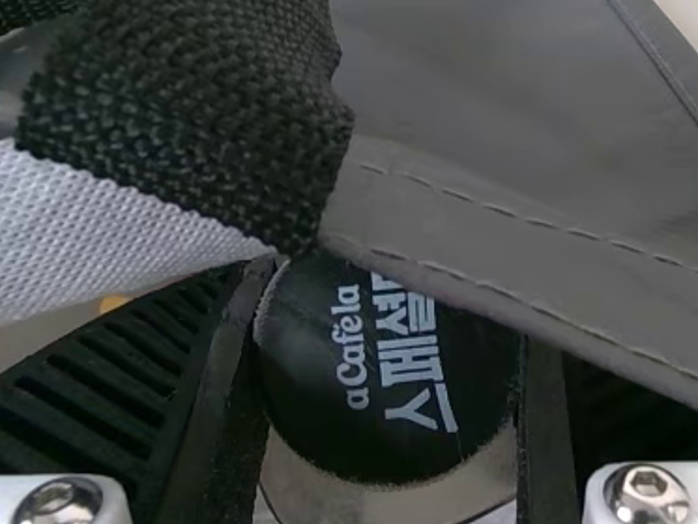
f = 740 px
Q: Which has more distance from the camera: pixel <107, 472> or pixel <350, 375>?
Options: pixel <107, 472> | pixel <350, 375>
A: pixel <350, 375>
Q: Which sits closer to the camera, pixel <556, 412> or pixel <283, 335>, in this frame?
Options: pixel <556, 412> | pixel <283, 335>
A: pixel <556, 412>
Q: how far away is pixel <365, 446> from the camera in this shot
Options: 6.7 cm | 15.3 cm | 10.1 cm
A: 10.1 cm
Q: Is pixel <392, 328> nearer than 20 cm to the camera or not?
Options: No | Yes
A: Yes
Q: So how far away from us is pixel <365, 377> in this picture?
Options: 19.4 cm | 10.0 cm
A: 10.0 cm
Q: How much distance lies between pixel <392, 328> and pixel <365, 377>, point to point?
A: 0.7 cm
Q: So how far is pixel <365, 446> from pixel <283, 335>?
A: 1.9 cm
